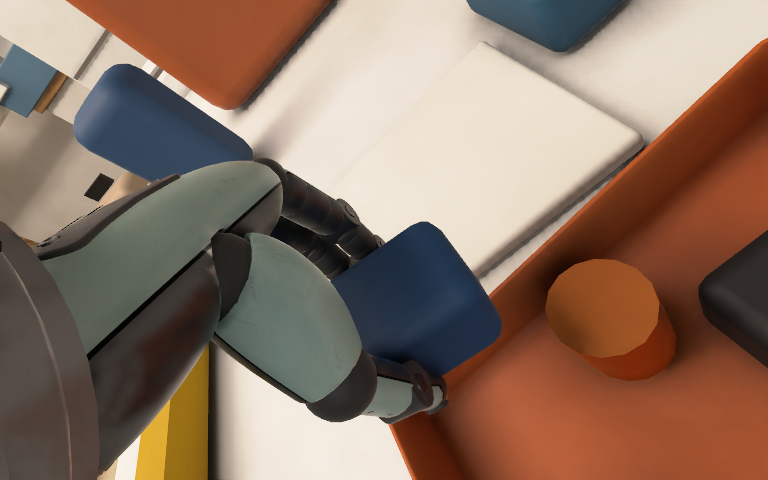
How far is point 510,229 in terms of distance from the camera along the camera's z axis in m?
0.26

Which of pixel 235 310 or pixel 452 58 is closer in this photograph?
pixel 235 310

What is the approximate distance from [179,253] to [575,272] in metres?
0.17

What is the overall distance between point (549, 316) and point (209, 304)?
156mm

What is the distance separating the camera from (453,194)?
306mm

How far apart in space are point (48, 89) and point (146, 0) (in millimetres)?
2583

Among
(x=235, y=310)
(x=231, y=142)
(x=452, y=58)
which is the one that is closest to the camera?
(x=235, y=310)

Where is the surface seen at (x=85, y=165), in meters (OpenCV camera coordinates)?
(-2.583, -0.645, 3.376)

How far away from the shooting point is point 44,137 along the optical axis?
3.14m

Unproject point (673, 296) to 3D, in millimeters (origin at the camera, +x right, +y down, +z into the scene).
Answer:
(146, 29, 197)

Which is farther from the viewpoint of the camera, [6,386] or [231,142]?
[231,142]

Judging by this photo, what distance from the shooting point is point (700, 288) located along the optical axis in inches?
6.29

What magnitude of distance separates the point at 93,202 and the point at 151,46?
12.228 feet

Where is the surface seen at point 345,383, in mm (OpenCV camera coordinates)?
(-9, 32, 88)

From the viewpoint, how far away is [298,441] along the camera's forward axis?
1.044 ft

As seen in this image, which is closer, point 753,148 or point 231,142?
point 753,148

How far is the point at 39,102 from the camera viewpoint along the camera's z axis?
8.140 ft

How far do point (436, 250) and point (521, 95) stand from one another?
0.23 m

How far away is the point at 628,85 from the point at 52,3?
2566mm

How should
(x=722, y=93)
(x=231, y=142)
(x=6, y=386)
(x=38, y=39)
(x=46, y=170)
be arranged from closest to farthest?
(x=6, y=386) < (x=722, y=93) < (x=231, y=142) < (x=38, y=39) < (x=46, y=170)

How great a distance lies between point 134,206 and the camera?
0.233ft

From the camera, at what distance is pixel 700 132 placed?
191mm

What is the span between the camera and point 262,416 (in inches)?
14.14
